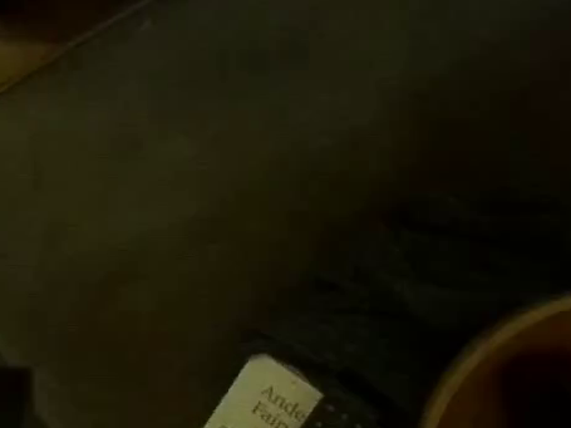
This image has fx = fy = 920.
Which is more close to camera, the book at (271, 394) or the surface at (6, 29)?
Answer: the book at (271, 394)
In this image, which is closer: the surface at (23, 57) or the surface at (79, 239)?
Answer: the surface at (79, 239)
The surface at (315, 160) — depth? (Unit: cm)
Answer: 79.7 cm
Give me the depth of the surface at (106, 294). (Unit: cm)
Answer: 77.7 cm
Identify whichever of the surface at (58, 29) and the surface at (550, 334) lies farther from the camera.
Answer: the surface at (58, 29)
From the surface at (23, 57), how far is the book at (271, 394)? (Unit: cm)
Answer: 68.4 cm
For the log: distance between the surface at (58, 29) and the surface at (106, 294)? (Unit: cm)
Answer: 56.5 cm
